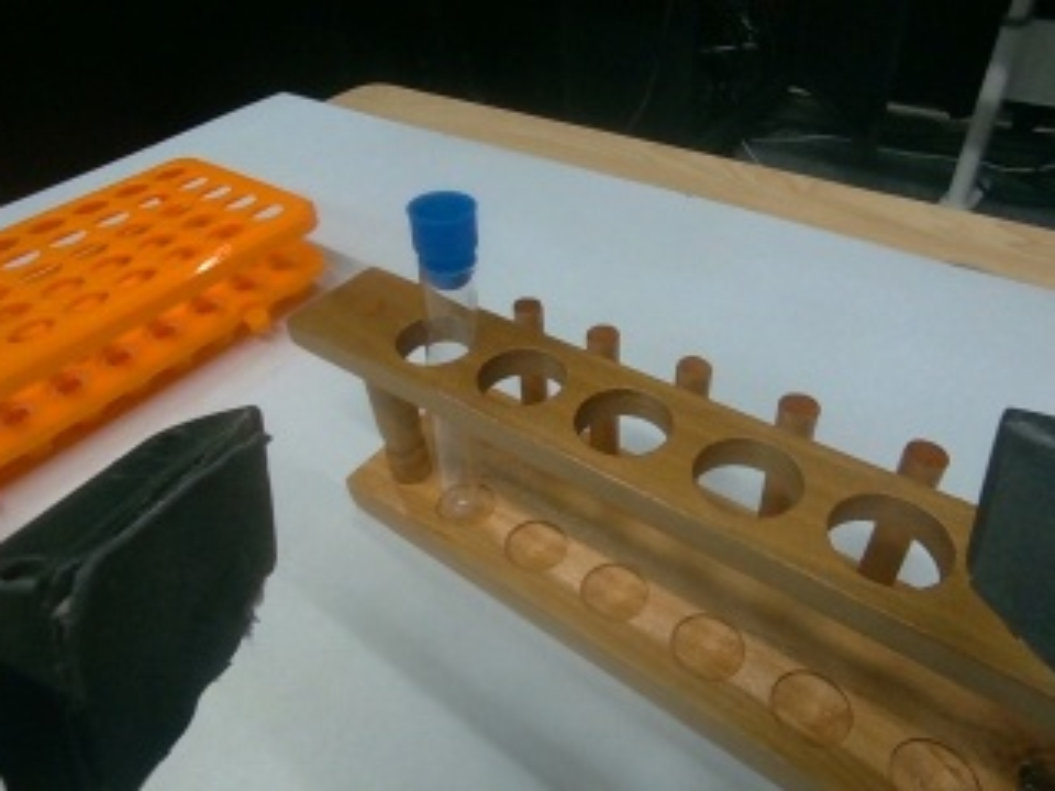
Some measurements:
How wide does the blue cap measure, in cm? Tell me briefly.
About 1.4 centimetres, judging by the image.
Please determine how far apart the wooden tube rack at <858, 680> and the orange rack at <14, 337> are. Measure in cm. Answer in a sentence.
I get 32.3 centimetres.
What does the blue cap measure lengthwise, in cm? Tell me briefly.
close to 2.2 centimetres
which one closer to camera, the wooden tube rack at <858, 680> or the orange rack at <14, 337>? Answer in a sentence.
It's the wooden tube rack.
